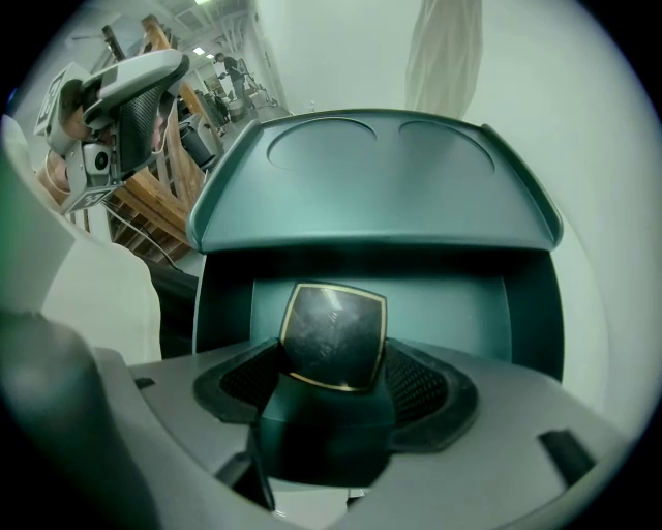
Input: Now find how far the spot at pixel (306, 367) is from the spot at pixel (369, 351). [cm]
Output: That's roughly 4.3 centimetres.
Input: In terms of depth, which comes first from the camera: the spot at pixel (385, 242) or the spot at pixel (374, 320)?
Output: The spot at pixel (385, 242) is closest.
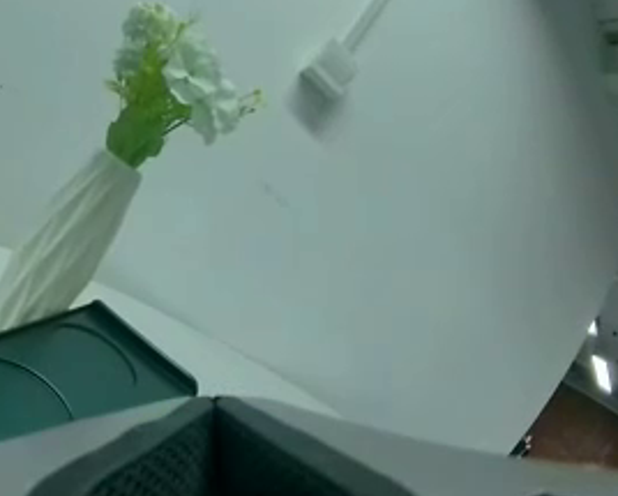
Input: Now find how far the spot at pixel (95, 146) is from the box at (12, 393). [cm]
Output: That's roughly 48.8 centimetres.
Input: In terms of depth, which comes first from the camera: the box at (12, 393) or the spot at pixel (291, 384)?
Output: The box at (12, 393) is closest.
